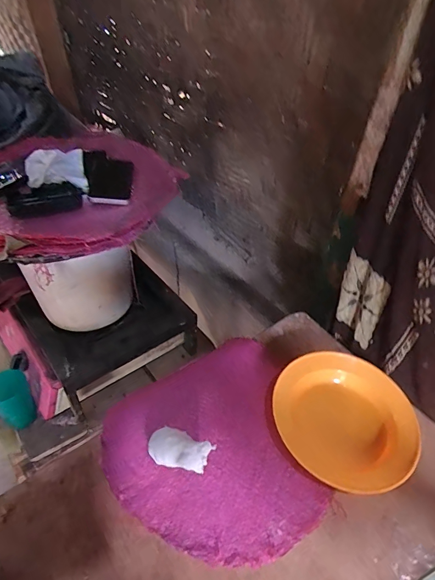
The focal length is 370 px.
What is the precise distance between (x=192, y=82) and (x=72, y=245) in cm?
65.3

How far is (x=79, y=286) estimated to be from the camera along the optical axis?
0.68m

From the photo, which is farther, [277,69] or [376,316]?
[277,69]

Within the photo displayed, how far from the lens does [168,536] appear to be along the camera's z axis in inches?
18.32

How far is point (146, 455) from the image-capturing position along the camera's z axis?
1.750ft

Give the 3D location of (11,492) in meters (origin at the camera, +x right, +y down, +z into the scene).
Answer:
(-0.269, 0.265, 0.482)

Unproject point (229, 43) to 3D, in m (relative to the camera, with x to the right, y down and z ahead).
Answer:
(0.026, -0.544, 0.841)

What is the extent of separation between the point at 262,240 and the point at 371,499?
66.6cm

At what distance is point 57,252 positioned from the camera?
1.734 ft

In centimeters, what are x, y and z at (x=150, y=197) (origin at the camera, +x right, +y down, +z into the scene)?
(-11.4, -15.7, 64.1)

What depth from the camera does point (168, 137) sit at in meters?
1.21

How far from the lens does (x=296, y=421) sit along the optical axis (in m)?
0.58

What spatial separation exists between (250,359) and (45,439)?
461 millimetres

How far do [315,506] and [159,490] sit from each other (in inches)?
8.41

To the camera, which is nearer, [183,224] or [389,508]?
[389,508]

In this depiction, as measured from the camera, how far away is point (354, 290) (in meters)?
0.63

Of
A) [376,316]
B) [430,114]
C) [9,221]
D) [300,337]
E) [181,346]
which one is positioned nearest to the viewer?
[430,114]

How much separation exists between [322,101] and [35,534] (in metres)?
0.83

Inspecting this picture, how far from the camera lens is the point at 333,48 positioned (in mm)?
648

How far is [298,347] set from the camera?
2.291 feet

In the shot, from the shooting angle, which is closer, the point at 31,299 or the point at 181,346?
the point at 31,299

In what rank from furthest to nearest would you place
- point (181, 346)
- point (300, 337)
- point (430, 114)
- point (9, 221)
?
point (181, 346) → point (300, 337) → point (9, 221) → point (430, 114)

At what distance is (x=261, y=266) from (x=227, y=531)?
649 mm
